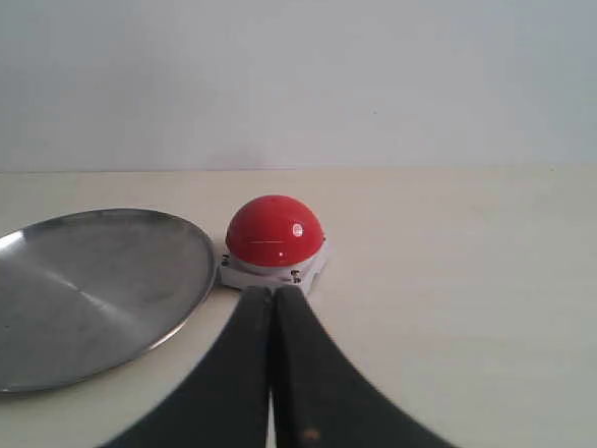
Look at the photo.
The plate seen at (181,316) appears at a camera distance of 0.434 m.
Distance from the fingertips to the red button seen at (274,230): 0.331 m.
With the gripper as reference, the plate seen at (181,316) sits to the left.
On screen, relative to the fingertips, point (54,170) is higher.
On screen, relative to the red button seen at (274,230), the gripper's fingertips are lower.
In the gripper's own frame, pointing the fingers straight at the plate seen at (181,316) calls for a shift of 0.073 m to the left and 0.186 m down.
